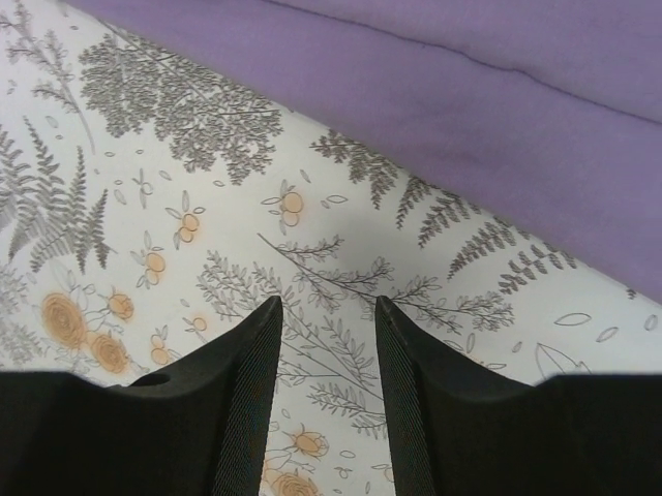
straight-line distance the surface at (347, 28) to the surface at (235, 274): 13cm.
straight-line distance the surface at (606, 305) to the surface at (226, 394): 15cm.
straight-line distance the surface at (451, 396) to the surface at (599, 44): 14cm.
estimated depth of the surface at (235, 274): 21cm.
